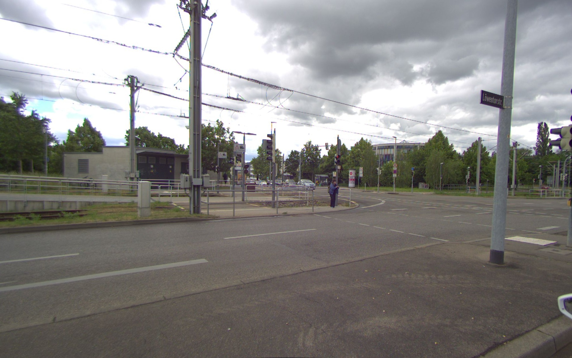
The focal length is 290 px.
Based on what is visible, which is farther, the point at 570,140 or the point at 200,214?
the point at 200,214

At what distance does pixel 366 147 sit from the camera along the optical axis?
2442 inches

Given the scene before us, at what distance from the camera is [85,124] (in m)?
41.1

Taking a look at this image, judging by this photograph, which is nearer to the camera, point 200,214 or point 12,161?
point 200,214

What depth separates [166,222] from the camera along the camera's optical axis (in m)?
9.22

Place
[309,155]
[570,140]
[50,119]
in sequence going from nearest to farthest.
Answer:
[570,140] < [50,119] < [309,155]

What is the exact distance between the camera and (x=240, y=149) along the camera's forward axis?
712 inches

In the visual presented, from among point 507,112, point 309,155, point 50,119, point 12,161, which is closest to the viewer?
point 507,112

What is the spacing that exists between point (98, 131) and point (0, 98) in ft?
34.2

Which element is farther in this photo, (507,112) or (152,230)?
(152,230)

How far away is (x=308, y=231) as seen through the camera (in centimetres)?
828

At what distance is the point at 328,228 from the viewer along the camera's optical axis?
28.9 ft

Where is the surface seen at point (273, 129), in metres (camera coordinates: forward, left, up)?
(15.16, 0.76, 2.58)

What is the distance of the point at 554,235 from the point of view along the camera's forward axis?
7964 millimetres

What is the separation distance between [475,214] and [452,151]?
58.4 metres

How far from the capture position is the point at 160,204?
1457cm

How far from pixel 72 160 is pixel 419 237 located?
32328 mm

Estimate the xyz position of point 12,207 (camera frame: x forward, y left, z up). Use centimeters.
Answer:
(1262, 1184, -107)

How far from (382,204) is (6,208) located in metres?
18.4

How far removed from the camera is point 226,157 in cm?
3069

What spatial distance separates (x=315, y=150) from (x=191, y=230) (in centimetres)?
7191

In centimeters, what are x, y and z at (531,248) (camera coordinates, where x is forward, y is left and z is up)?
(647, -535, -142)

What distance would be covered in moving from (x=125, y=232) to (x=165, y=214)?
232cm
